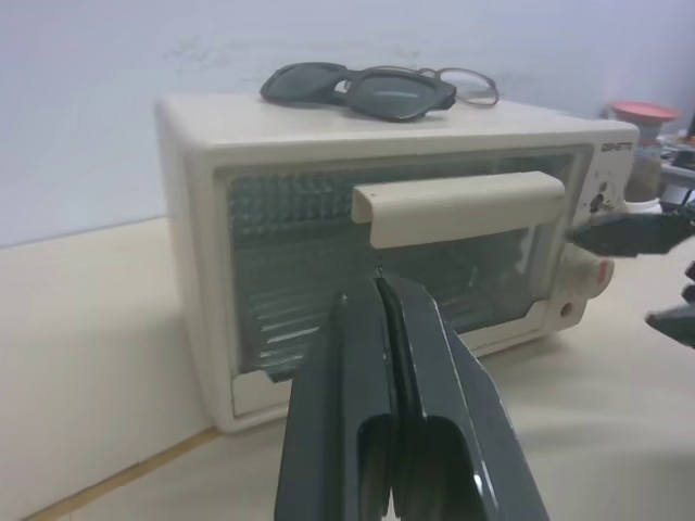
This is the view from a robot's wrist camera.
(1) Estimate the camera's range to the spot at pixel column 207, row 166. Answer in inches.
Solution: ~7 inches.
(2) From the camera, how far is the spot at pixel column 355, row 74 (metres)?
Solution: ~0.29 metres.
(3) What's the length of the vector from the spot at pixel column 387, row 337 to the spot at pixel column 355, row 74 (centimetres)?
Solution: ~26 centimetres.
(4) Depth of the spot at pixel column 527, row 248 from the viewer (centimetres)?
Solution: ~33 centimetres.
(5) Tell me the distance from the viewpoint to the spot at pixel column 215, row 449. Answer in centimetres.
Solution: ~26 centimetres.
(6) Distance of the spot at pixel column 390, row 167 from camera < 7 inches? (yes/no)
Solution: No.
